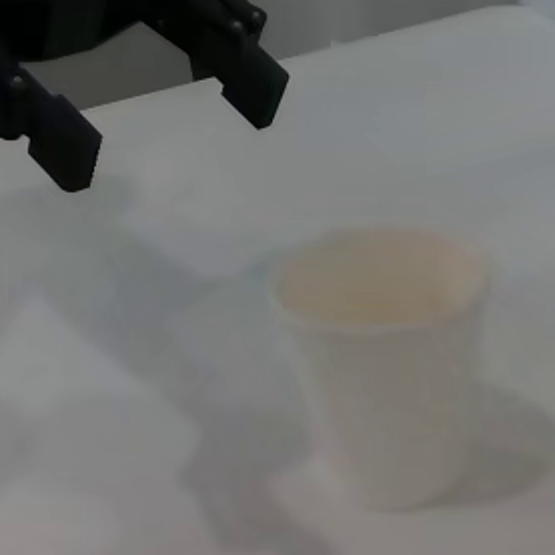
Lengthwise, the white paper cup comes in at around 10 centimetres.
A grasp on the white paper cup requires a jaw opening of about 6 centimetres.
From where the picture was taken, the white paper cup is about 43 centimetres away.
